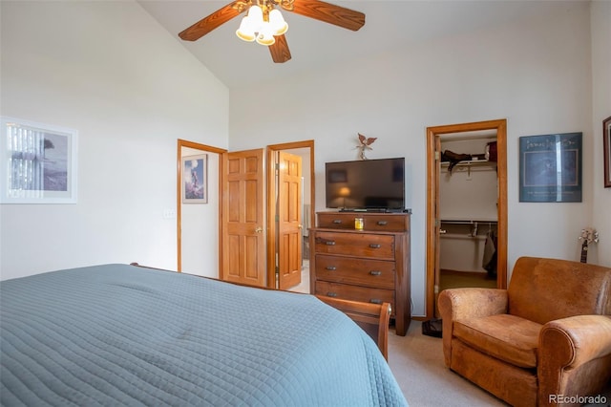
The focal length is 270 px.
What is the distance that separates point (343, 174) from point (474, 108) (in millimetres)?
1505

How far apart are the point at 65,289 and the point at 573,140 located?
3891 millimetres

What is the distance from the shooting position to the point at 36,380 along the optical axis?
2.16 feet

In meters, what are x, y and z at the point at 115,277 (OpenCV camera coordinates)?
(-1.09, 0.43, 1.58)

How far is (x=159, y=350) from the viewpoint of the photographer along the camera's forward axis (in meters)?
0.80

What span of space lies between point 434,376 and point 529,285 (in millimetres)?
1031

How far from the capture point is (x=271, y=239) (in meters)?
3.97

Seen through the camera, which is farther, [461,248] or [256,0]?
[461,248]

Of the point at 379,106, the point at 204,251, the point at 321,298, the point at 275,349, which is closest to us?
the point at 275,349

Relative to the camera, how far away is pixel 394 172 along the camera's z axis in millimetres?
2975

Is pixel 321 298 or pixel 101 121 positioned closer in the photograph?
pixel 321 298

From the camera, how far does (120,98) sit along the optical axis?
298 cm

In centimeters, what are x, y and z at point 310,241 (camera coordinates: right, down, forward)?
(6, 41, 301)

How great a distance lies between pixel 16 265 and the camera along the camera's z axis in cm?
227

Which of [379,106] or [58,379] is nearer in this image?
[58,379]

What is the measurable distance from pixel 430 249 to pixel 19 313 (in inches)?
124

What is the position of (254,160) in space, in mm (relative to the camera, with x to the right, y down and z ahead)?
(-748, -622, 4016)

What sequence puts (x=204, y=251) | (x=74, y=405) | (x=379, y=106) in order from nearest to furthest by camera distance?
1. (x=74, y=405)
2. (x=379, y=106)
3. (x=204, y=251)

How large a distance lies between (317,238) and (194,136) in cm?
227

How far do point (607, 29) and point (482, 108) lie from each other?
3.11 feet

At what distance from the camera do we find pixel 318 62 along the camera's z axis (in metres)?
3.50

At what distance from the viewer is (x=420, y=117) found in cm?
306

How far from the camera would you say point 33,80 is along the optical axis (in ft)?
7.75
